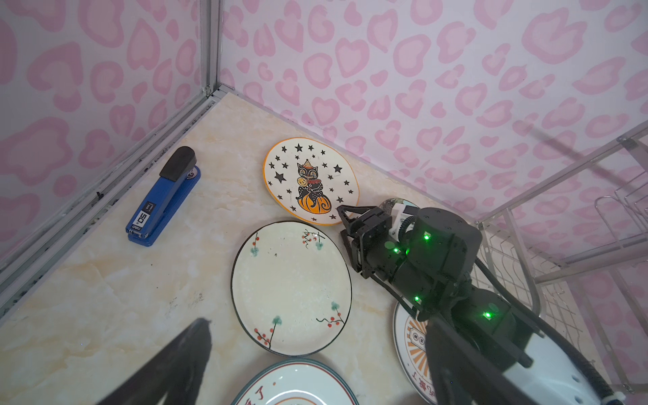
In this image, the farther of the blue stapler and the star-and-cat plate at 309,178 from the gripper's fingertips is the star-and-cat plate.
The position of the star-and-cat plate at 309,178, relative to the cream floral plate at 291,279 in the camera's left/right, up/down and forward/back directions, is 2.7 cm right, 17.2 cm up and 12.5 cm forward.
